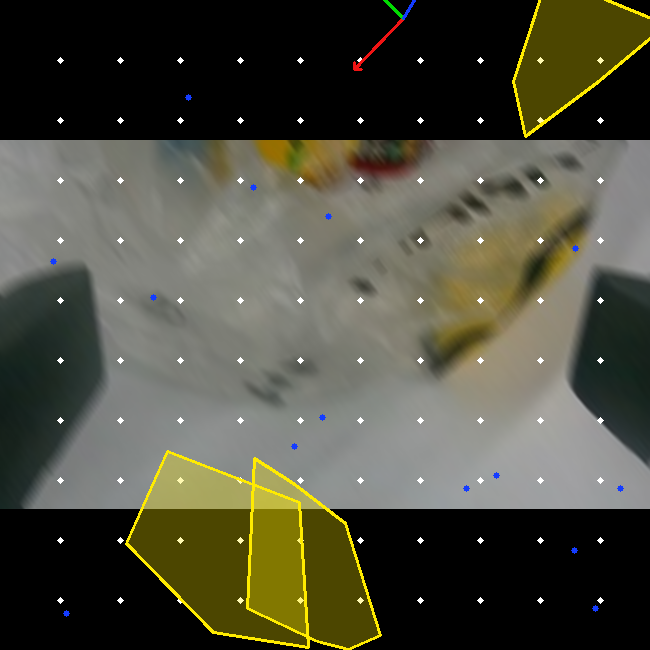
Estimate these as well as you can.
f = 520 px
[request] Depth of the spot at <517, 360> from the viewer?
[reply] 21.5 cm
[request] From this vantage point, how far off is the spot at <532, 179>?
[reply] 19.9 cm
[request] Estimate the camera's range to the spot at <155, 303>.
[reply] 19.6 cm
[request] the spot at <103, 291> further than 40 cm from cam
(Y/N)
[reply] N
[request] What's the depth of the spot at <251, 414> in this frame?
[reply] 18.1 cm
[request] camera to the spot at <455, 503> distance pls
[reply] 17.0 cm
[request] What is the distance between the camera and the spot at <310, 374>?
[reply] 18.9 cm
